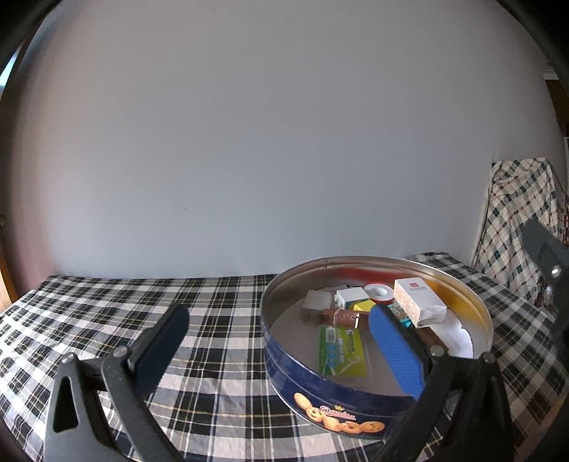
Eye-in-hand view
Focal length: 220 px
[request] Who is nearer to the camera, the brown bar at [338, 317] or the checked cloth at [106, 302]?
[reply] The brown bar.
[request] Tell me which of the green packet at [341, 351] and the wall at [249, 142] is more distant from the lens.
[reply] The wall.
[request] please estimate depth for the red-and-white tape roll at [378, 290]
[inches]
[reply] 11 inches.
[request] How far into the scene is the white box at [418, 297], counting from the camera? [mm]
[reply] 203 millimeters.
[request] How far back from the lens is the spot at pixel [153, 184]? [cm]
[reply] 36 centimeters.
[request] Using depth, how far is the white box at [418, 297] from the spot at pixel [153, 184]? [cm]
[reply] 47 centimeters.
